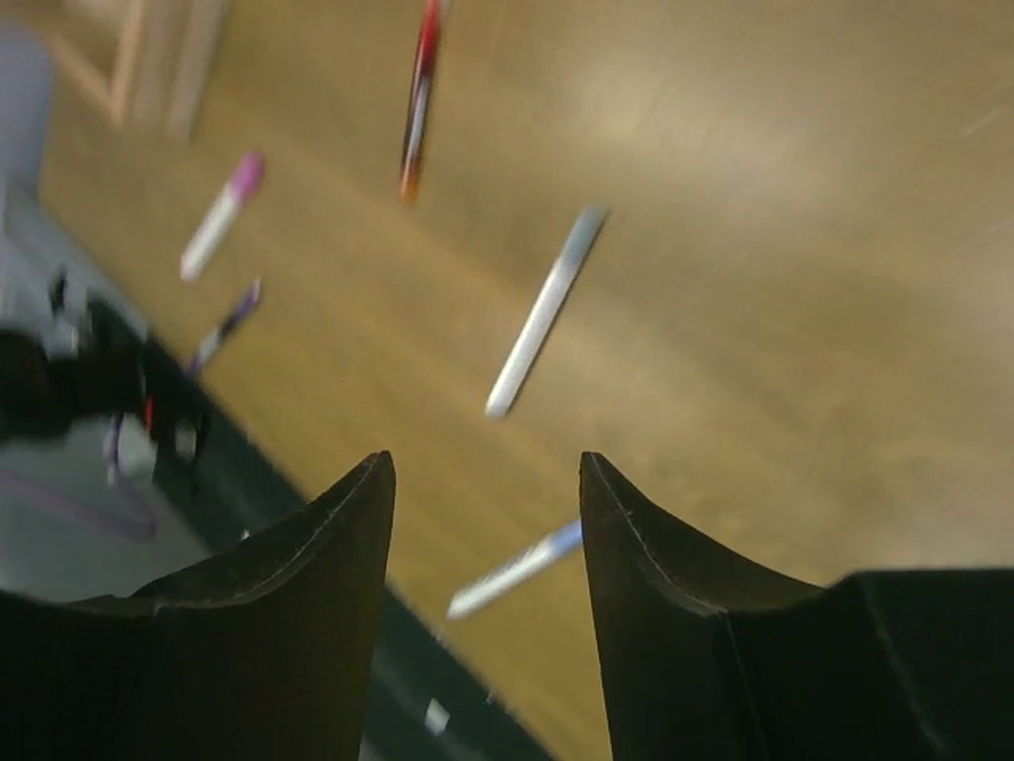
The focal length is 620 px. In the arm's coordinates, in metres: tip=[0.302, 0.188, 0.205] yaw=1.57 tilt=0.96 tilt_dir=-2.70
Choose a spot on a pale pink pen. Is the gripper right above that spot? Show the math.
Pale pink pen: pixel (247, 175)
Spot straight below the gripper: (693, 411)
Gap right in the image ≈ -0.326 m
Gap up in the image ≈ 0.167 m
Image right, in the arm's axes = (cos(yaw), sin(yaw)) = (cos(1.57), sin(1.57)) = (0.001, 1.000)
Image up, in the arm's axes = (-sin(yaw), cos(yaw)) = (-1.000, 0.001)
Move = gap right * image right + gap up * image up = -0.326 * (0.001, 1.000) + 0.167 * (-1.000, 0.001) = (-0.167, -0.326) m
Goal = tip + move = (0.302, 0.188) + (-0.167, -0.326) = (0.135, -0.138) m
Length of the move = sqrt((-0.167)^2 + (-0.326)^2) = 0.366 m
Lined up (within 0.02 m)? 0.366 >= 0.02, so no
